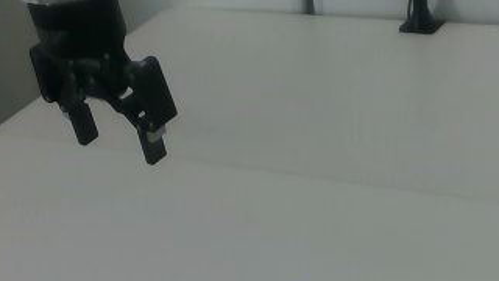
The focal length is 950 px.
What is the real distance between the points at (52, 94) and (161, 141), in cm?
12.4
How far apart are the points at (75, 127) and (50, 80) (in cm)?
5.0
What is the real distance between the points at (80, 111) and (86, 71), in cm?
7.3
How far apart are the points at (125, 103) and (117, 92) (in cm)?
1.4
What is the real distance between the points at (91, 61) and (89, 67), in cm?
0.8
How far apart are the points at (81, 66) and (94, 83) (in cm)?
2.4
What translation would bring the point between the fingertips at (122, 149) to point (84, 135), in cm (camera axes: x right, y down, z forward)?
-3.9, -1.5, 1.6
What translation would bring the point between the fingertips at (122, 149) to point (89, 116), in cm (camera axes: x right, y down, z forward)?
-3.4, -3.3, 1.5
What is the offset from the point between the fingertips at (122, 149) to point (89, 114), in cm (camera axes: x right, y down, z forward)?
-3.4, -3.4, 1.4
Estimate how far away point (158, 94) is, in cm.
82.5
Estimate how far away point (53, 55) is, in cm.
81.4
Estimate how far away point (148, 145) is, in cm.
86.3
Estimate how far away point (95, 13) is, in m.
0.79
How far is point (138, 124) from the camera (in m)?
0.84
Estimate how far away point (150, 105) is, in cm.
82.0
